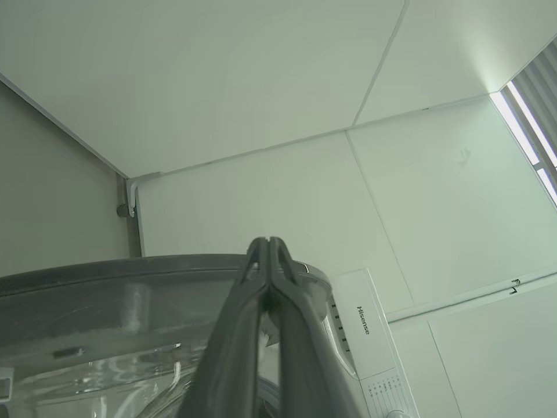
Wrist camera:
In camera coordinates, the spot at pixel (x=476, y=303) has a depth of 0.962 m.
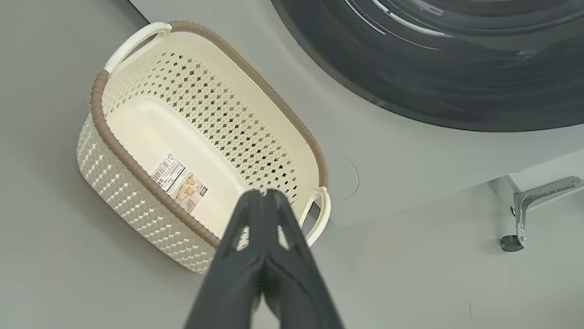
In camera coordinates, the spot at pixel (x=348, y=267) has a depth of 0.723 m.
